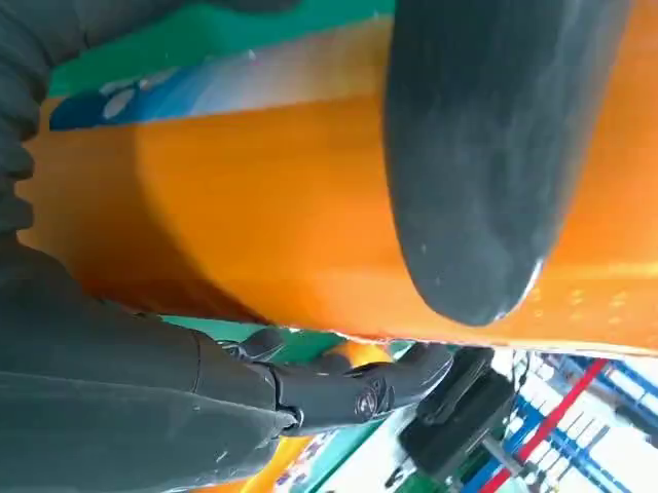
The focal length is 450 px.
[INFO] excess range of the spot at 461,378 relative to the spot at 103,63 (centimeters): 56
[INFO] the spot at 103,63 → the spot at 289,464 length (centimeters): 39
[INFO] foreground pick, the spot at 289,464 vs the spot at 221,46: spot at 221,46
